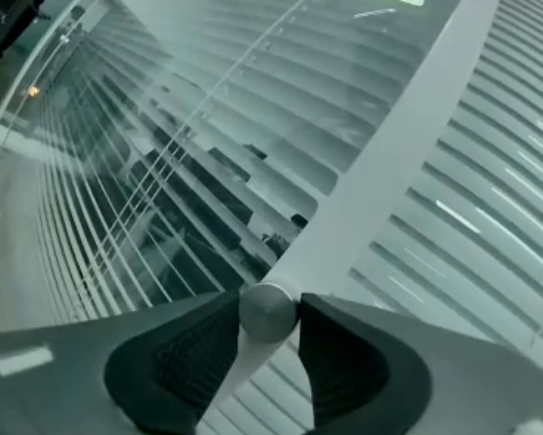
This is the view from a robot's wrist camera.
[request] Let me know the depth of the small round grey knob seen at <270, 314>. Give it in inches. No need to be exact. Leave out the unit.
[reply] 4
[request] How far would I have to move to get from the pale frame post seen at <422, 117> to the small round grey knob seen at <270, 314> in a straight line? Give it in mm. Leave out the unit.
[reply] 134
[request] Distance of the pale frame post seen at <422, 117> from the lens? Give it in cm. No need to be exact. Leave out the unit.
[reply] 10
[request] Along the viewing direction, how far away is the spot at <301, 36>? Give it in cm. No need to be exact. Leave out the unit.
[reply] 18
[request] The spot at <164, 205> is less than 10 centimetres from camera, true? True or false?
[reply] false
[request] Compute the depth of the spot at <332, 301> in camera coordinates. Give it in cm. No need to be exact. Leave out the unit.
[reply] 9
